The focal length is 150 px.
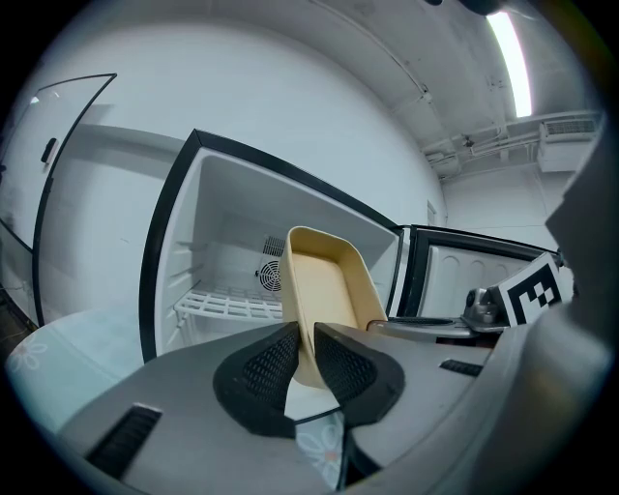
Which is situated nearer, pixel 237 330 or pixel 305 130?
pixel 237 330

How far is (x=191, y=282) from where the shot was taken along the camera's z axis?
0.691ft

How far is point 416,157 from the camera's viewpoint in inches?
60.41

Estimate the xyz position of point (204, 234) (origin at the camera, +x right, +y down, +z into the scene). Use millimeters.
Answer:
(-193, -24, 232)

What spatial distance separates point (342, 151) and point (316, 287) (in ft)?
3.253

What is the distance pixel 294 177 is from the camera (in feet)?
0.586

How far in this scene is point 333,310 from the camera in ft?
0.517

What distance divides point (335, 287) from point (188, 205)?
0.203 meters

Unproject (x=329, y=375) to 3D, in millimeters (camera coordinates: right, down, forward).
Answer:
(12, 84, 77)

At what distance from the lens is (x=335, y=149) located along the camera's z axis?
81.9 centimetres

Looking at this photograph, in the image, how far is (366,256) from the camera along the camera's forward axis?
34.2 cm

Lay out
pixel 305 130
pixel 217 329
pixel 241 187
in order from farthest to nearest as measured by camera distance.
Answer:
pixel 305 130
pixel 217 329
pixel 241 187

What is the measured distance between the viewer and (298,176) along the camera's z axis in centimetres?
18.1

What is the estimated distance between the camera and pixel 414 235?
0.256 meters

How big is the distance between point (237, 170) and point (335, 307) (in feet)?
0.662

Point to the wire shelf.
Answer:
[228, 305]

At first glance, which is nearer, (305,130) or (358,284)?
(358,284)

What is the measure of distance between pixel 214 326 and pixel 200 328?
33 mm
